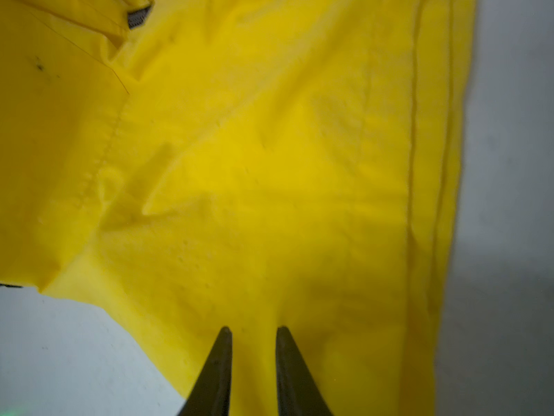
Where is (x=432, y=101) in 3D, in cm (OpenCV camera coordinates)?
(7.3, -4.7, 11.8)

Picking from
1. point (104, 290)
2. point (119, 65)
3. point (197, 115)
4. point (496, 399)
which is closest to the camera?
point (496, 399)

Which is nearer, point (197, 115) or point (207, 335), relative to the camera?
point (207, 335)

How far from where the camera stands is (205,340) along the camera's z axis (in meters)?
0.123

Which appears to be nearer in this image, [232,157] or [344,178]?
[344,178]

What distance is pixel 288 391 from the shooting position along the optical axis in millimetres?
67

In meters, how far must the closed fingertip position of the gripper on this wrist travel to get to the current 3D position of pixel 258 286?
0.031

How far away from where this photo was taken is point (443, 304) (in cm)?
10.9

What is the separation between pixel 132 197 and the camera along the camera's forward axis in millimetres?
151

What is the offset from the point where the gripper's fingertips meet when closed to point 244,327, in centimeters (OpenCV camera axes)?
(-0.6, 0.9, 2.8)

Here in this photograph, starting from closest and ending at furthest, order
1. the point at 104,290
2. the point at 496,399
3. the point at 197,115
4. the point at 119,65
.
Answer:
the point at 496,399 → the point at 104,290 → the point at 197,115 → the point at 119,65

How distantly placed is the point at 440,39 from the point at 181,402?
0.784 feet

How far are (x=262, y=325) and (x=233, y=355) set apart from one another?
0.020 m

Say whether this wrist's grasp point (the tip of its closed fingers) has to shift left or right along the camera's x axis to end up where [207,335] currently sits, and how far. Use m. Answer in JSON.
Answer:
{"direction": "left", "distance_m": 0.027}

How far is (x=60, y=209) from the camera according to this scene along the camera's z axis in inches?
6.40

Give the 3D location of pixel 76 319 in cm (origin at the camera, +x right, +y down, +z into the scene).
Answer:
(-18.4, 9.6, 19.7)

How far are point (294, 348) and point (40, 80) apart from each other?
248mm

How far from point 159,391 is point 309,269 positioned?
0.433 ft

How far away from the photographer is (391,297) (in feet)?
0.350

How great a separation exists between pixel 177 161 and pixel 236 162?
0.149ft

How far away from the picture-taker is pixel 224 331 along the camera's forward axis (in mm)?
87

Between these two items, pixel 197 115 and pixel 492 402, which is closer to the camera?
pixel 492 402

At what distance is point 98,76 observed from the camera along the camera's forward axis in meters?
0.188

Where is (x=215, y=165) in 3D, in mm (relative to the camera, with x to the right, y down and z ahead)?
(-39, -25, 142)

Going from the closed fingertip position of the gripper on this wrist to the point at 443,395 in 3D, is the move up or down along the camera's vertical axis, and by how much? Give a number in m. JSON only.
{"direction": "down", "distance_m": 0.022}

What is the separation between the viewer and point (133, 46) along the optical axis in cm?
18.7

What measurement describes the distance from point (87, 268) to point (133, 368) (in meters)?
0.078
